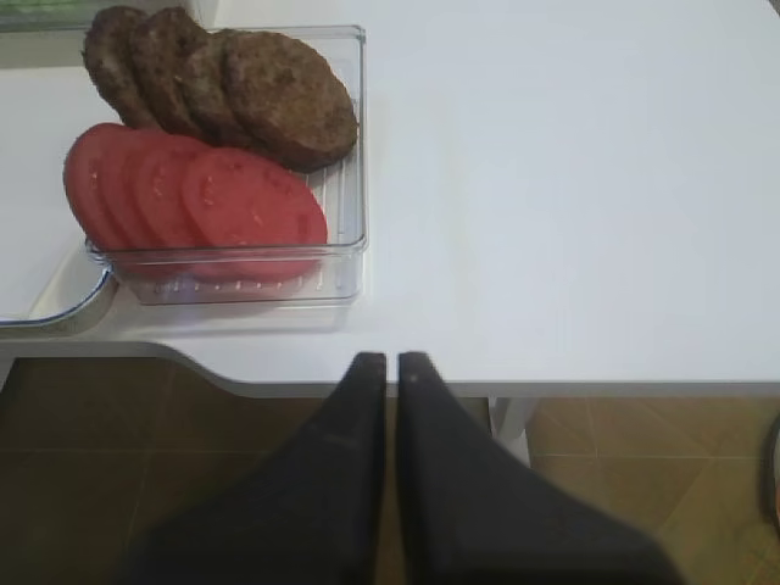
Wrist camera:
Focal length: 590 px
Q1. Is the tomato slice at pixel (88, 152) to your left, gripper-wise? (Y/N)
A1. Y.

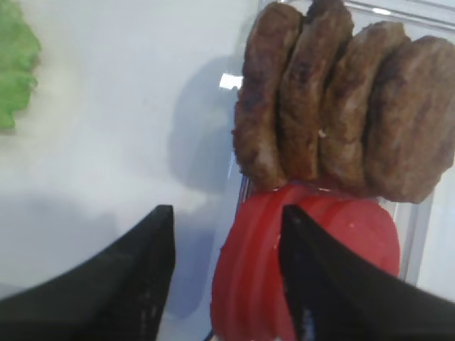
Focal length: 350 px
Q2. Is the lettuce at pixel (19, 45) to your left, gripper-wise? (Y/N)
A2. Y.

